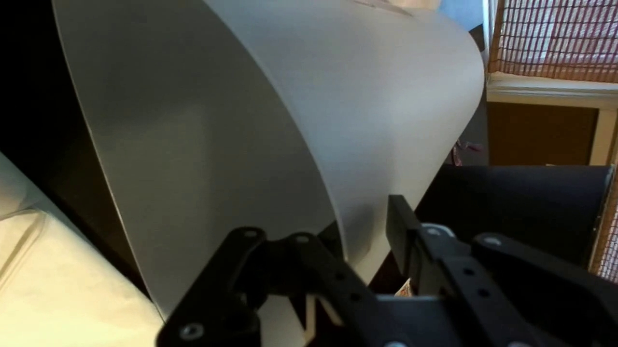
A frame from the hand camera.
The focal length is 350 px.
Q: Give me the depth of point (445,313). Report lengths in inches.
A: approx. 3.6 in
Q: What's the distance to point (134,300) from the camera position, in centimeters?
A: approx. 26.2 cm
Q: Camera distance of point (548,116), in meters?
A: approx. 1.343 m
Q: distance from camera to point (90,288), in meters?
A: approx. 0.236 m
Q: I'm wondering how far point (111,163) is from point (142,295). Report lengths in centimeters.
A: approx. 10.4 cm
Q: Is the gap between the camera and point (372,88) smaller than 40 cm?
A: yep
